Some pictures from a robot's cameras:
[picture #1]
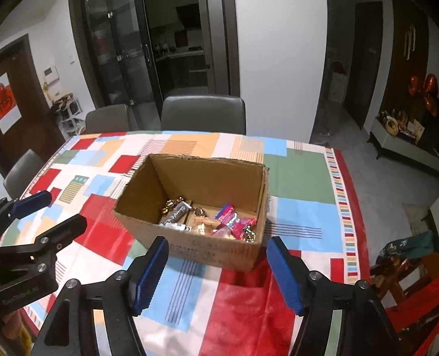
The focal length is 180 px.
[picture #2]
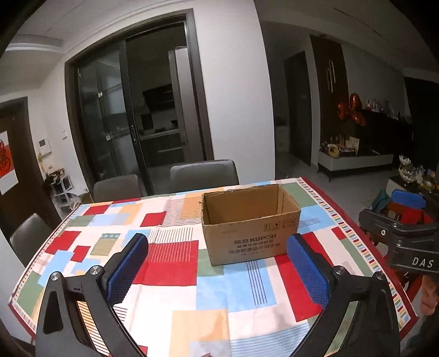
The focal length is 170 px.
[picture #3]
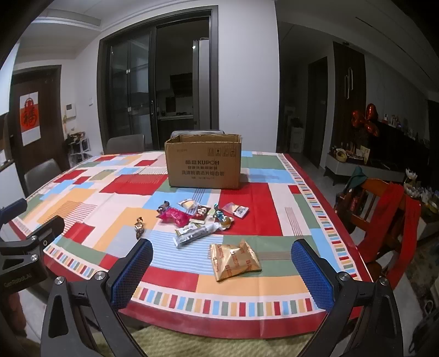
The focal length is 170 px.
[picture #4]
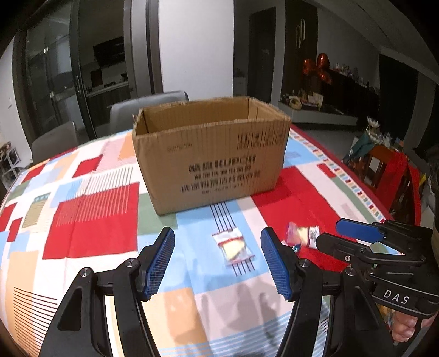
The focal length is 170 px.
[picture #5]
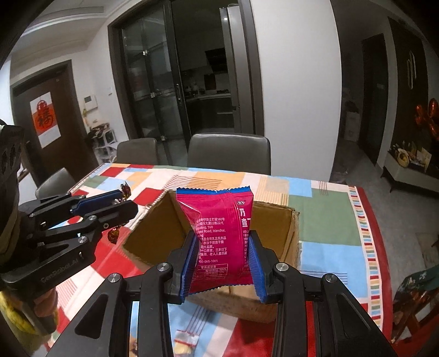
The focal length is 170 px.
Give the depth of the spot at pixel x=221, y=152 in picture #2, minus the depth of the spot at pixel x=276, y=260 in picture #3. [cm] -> 126.3 centimetres.
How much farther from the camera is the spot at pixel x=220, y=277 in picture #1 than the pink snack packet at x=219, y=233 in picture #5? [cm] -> 21.3 centimetres.
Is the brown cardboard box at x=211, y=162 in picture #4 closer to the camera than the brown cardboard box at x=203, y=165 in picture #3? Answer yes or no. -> Yes.
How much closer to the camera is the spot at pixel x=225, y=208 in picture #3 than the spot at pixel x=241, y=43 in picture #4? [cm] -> 207.3 centimetres.
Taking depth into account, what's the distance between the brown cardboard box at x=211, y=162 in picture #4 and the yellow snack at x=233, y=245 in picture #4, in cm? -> ~12.4 centimetres.
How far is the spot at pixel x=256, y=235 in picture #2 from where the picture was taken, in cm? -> ~37.6 centimetres.
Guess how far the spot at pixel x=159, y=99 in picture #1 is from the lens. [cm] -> ~153.5 centimetres.
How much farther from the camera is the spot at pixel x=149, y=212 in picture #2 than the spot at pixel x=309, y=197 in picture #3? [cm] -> 22.7 centimetres.
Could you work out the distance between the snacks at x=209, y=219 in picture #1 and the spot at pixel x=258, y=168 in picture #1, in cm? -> ~14.9 centimetres.
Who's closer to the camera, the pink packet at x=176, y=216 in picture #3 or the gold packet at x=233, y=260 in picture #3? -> The gold packet.
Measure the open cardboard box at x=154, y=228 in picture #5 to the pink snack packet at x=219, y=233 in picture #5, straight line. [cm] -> ~21.9 centimetres.
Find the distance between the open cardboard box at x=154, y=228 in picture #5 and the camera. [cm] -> ~28.0 centimetres.
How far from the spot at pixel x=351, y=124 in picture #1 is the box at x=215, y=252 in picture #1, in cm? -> ~290.4 centimetres.
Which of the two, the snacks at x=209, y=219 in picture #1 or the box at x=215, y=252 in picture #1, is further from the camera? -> The snacks.
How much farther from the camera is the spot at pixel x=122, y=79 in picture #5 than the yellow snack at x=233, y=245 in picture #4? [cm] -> 115.1 centimetres.
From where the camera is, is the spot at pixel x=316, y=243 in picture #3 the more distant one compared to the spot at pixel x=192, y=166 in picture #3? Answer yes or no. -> No.
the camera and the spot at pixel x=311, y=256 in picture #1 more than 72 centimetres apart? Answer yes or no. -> No.
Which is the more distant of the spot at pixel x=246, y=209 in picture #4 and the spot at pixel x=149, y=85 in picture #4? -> The spot at pixel x=149, y=85 in picture #4.
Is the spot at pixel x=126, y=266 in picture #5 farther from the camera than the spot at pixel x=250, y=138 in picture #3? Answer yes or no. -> No.
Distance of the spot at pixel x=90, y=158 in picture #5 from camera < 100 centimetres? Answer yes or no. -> No.
